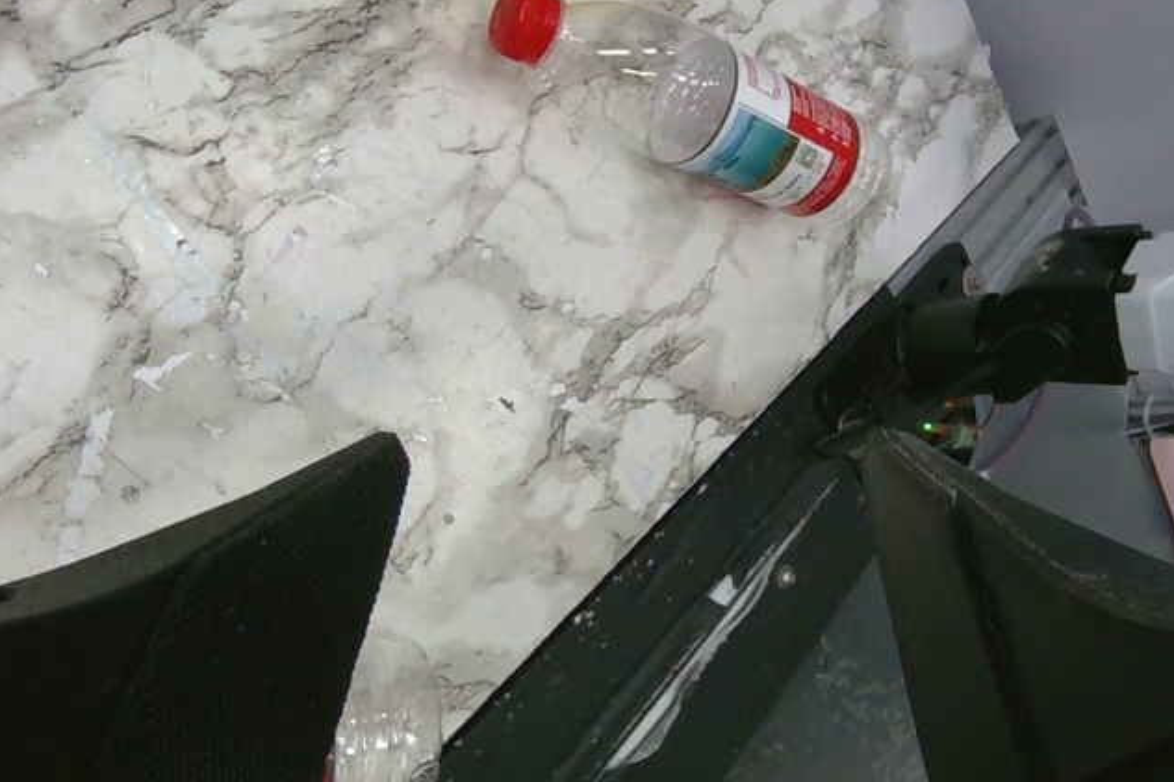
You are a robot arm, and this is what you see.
What does the bottle at pixel (700,106) measure across? I need it in millimetres.
approx. 62 mm
What's the distance from my viewpoint to the bottle at pixel (700,106)? I need it in millimetres.
approx. 368 mm
